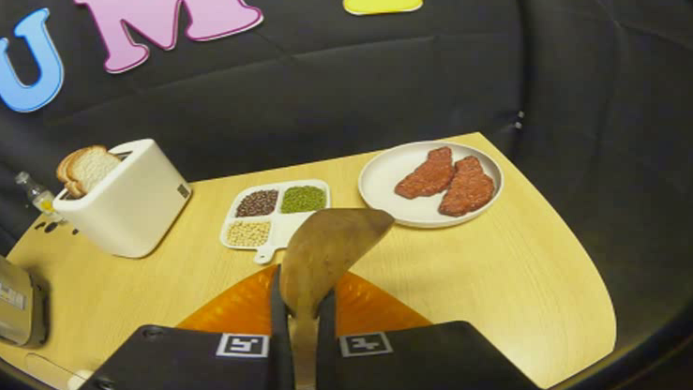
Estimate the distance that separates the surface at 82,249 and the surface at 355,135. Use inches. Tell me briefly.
Going straight from the surface at 82,249 to the surface at 355,135 covers 24.8 in.

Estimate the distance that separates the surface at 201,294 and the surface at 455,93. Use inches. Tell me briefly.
Going straight from the surface at 201,294 to the surface at 455,93 covers 23.0 in.

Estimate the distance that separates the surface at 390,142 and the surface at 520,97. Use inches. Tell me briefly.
Going straight from the surface at 390,142 to the surface at 520,97 covers 14.7 in.

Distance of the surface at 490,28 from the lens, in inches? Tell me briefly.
The distance between the lens and the surface at 490,28 is 16.0 in.

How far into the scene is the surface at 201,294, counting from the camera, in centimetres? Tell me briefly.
The surface at 201,294 has a depth from the camera of 27.9 cm.

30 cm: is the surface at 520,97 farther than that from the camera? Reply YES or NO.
YES.

